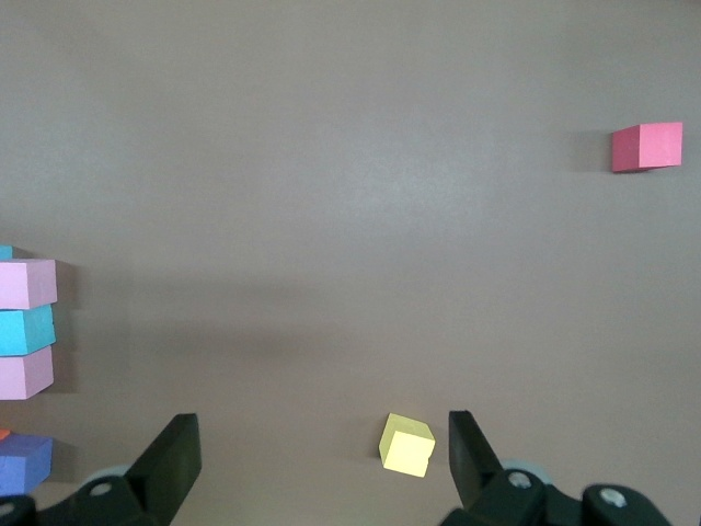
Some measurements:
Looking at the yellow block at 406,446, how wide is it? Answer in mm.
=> 82 mm
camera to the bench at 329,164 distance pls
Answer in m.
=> 0.621 m
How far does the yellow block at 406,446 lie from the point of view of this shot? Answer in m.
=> 0.610 m
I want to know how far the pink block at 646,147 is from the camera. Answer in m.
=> 0.585 m
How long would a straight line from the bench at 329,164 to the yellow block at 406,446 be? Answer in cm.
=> 42.4 cm
